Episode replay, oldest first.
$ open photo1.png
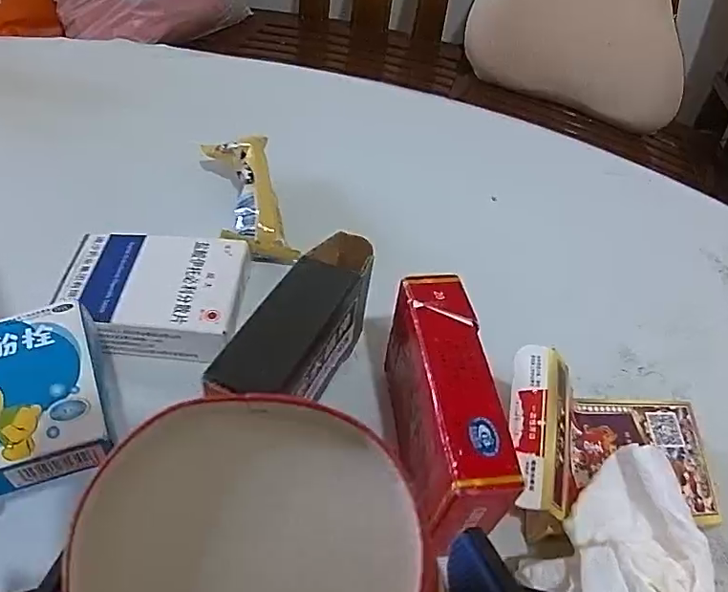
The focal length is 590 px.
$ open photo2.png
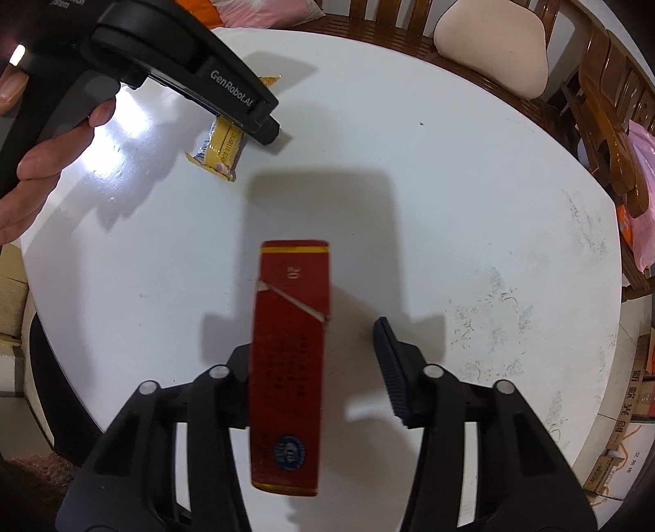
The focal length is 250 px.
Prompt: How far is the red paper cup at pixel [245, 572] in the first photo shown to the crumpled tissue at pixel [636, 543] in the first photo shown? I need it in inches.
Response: 6.0 inches

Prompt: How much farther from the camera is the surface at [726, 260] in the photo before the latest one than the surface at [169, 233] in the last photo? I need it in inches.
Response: 8.8 inches

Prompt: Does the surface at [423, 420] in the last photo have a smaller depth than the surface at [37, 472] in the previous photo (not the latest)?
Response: yes

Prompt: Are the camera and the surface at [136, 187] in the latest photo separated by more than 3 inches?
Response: yes

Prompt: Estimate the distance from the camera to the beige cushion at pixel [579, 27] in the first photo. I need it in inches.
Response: 37.2 inches

